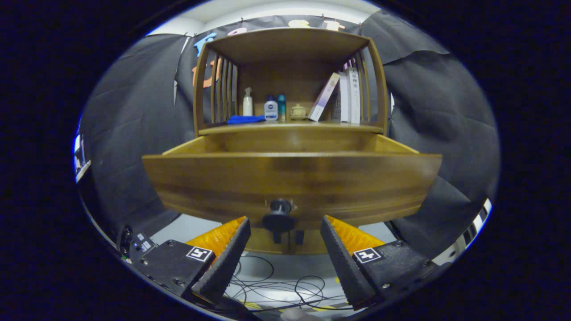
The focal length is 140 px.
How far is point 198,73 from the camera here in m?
0.281

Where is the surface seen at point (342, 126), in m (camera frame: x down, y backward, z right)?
(-0.104, -0.332, 0.134)

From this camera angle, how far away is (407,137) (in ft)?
2.167

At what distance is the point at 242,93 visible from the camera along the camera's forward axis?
611 mm

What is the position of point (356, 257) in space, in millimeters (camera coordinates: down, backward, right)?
(66, -60, 41)

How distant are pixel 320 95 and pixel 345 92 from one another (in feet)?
0.365

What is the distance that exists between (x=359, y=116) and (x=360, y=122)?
1.09 inches

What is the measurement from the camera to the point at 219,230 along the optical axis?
0.335 feet

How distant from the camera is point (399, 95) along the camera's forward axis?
0.647m

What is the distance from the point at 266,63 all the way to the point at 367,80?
1.637 ft

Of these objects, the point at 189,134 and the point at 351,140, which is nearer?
the point at 351,140

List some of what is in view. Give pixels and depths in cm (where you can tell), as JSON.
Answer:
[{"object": "dark round knob", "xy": [279, 215]}, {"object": "white spray bottle", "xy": [247, 102], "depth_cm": 59.1}, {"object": "dark cap", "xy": [271, 98], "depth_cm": 59.0}, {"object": "wooden cabinet", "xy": [290, 49]}, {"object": "small tan lidded pot", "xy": [298, 111], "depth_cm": 57.4}]

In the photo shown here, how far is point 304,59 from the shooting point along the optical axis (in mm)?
518

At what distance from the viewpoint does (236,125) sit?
0.403m

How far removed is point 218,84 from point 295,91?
1.181 feet

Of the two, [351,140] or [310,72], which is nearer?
[351,140]

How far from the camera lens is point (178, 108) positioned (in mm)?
848

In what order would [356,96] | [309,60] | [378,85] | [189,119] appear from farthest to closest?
[189,119], [309,60], [356,96], [378,85]
